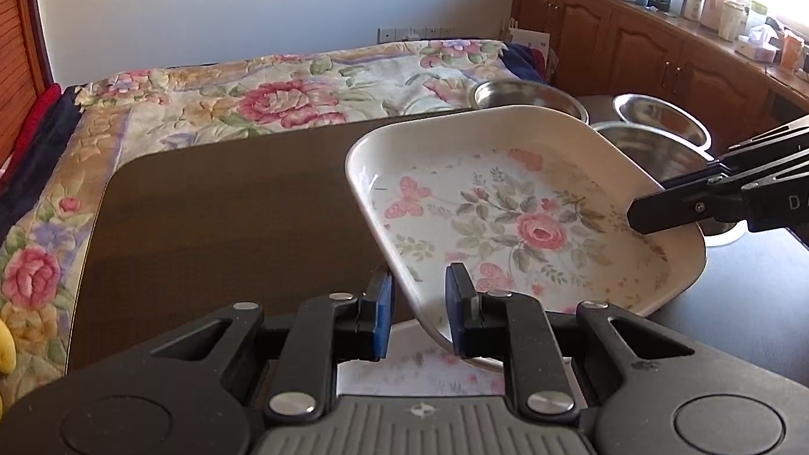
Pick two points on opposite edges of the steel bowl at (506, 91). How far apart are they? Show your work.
Actual size ≈ 12.1 cm
Opposite edges: (474, 90), (583, 106)
Size in pixels = √((583 − 474)² + (106 − 90)²) = 110 px
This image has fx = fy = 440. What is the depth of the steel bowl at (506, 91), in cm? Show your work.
Distance = focal length × actual size / size in pixels = 440 × 12.1 / 110 = 48.4 cm
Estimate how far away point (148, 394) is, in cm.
5.3
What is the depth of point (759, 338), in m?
0.26
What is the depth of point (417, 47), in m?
1.40
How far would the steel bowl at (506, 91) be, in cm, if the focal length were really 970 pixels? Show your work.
Distance = focal length × actual size / size in pixels = 970 × 12.1 / 110 = 106.7 cm
